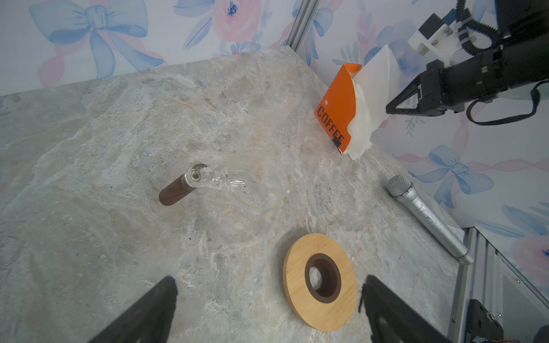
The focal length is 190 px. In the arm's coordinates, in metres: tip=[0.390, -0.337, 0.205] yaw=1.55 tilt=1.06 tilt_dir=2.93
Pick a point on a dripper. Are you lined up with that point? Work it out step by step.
Dripper: pixel (258, 180)
Where the gripper would land if it went straight down: (220, 298)
Error right in the picture ≈ 0.044 m
Error up in the picture ≈ 0.171 m
Picture right, in the arm's axes = (cos(yaw), sin(yaw)) = (cos(1.55), sin(1.55)) = (0.021, 1.000)
Picture up, in the arm's axes = (-sin(yaw), cos(yaw)) = (-1.000, 0.021)
Move = error right × picture right + error up × picture up = 0.044 × (0.021, 1.000) + 0.171 × (-1.000, 0.021) = (-0.170, 0.048) m
New position = tip + move = (0.390, -0.337) + (-0.170, 0.048) = (0.220, -0.289) m
Length of the move = √((-0.170)² + 0.048²) = 0.177 m
Lined up (within 0.02 m)? 0.177 ≥ 0.02, so no
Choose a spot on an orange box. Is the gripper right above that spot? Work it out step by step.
Orange box: pixel (336, 110)
Where the gripper would land if it went straight down: (220, 298)
Error right in the picture ≈ 0.206 m
Error up in the picture ≈ 0.339 m
Picture right, in the arm's axes = (cos(yaw), sin(yaw)) = (cos(1.55), sin(1.55)) = (0.021, 1.000)
Picture up, in the arm's axes = (-sin(yaw), cos(yaw)) = (-1.000, 0.021)
Move = error right × picture right + error up × picture up = 0.206 × (0.021, 1.000) + 0.339 × (-1.000, 0.021) = (-0.335, 0.213) m
New position = tip + move = (0.390, -0.337) + (-0.335, 0.213) = (0.055, -0.124) m
Length of the move = √((-0.335)² + 0.213²) = 0.397 m
Lined up (within 0.02 m)? 0.397 ≥ 0.02, so no
